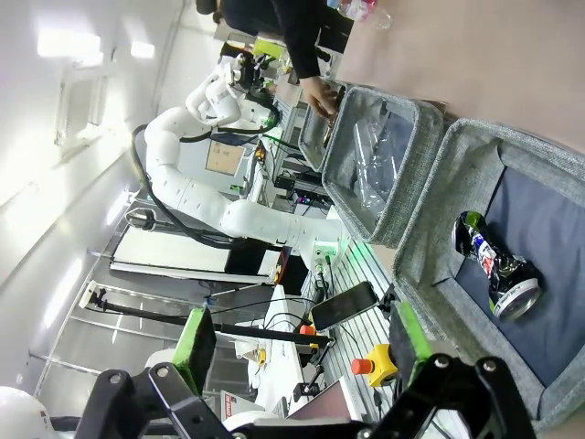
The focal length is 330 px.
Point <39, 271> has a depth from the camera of 2354 mm.
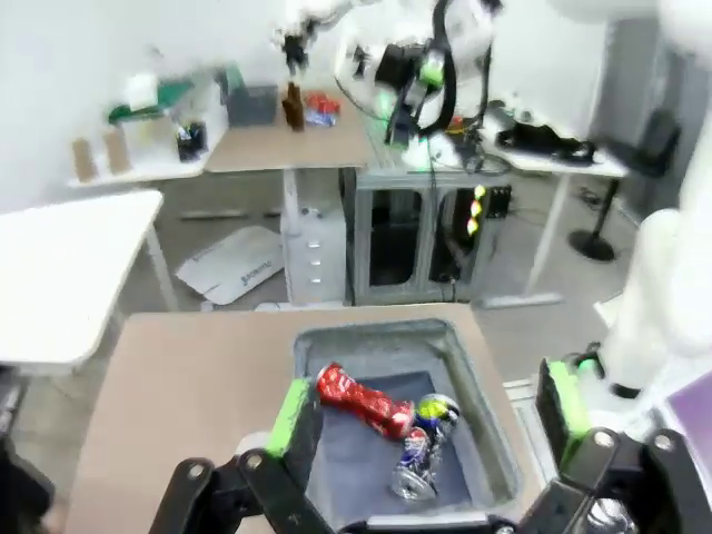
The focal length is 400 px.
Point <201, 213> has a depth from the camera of 2512 mm.
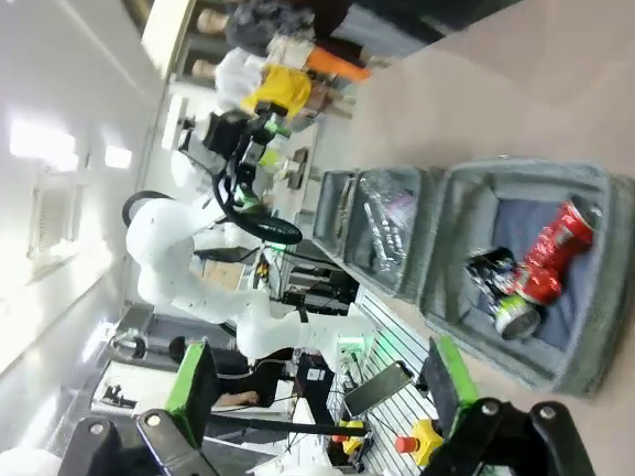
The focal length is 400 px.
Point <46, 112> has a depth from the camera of 2405 mm.
